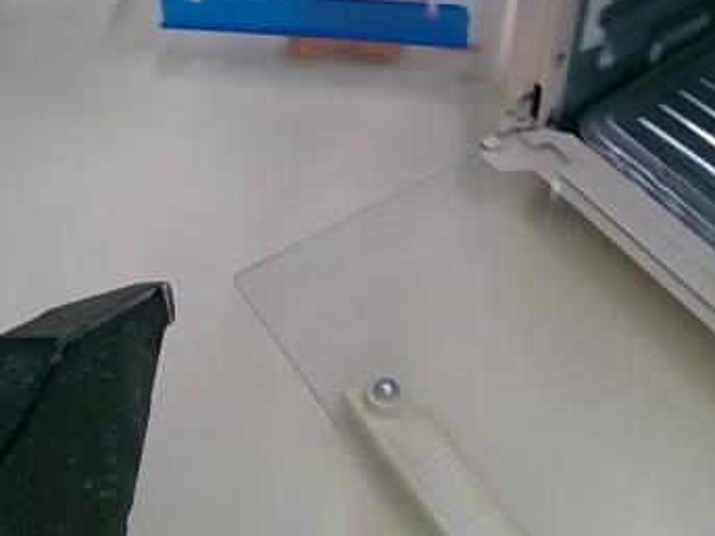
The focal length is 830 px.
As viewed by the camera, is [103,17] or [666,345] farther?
[103,17]

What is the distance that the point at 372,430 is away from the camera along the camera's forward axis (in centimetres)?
29.7

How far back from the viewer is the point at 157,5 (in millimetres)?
397

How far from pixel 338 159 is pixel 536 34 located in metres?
0.117

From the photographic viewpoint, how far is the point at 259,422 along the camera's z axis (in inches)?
12.21

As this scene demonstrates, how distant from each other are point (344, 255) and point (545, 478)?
128 millimetres

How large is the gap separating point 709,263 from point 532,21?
114mm

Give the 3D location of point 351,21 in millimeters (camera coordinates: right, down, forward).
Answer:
(-3, -115, 382)

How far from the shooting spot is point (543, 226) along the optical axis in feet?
1.169

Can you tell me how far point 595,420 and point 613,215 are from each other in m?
0.079

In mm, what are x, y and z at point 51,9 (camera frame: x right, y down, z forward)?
(-171, -145, 467)

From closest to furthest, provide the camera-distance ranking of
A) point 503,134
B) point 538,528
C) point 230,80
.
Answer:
point 538,528, point 503,134, point 230,80

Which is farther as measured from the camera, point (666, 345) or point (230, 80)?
point (230, 80)

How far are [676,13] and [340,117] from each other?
0.165 meters

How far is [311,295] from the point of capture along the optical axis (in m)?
0.344

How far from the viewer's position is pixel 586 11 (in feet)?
1.007

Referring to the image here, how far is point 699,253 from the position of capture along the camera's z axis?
0.973ft

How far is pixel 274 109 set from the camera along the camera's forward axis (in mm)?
417

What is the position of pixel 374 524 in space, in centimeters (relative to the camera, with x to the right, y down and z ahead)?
(0.6, 8.6, 28.2)

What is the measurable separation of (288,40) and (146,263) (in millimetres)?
151

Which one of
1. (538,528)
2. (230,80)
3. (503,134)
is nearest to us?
(538,528)

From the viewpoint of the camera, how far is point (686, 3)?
340 mm

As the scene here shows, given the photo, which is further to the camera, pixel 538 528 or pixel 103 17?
pixel 103 17
